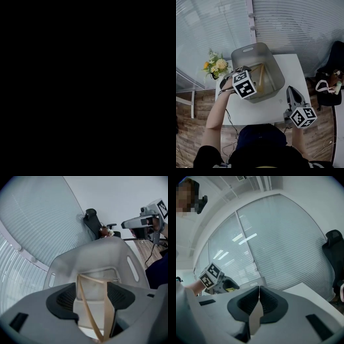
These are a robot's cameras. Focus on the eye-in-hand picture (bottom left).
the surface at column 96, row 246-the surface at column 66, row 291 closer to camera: the surface at column 66, row 291
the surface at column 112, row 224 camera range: 87 cm
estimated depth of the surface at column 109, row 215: 79 cm
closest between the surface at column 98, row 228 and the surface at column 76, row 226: the surface at column 76, row 226
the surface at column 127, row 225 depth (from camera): 9 cm
